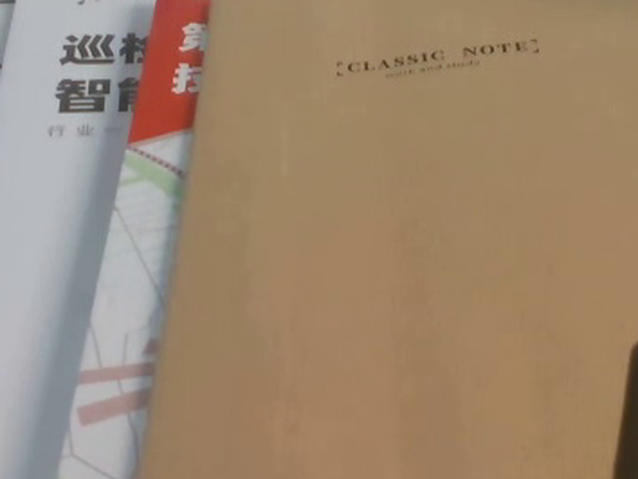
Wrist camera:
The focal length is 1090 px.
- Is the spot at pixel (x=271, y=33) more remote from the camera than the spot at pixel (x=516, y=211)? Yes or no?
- Yes
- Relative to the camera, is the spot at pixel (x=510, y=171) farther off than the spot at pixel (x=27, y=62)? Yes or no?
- No
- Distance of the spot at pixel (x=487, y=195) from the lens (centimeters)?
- Depth: 28.8 centimetres.
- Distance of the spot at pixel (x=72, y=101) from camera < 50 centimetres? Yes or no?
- Yes
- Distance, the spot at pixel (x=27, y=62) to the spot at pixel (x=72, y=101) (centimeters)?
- ~3.2 centimetres
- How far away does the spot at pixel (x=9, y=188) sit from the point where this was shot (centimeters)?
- The depth is 33.4 centimetres.
